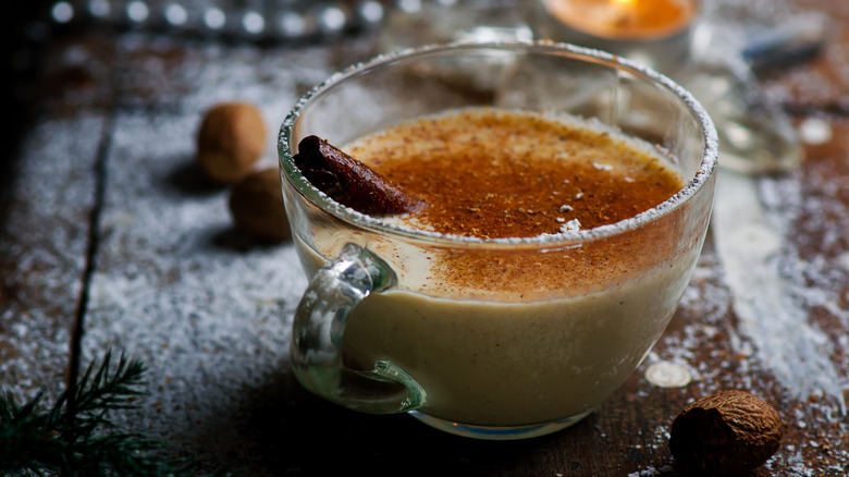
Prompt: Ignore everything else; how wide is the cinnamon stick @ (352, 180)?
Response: 1.0 centimeters

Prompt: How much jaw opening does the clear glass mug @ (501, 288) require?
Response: 8.9 centimeters

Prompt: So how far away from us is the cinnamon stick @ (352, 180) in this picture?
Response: 30.5 centimeters

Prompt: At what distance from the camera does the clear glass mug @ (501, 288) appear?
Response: 28.3 centimeters

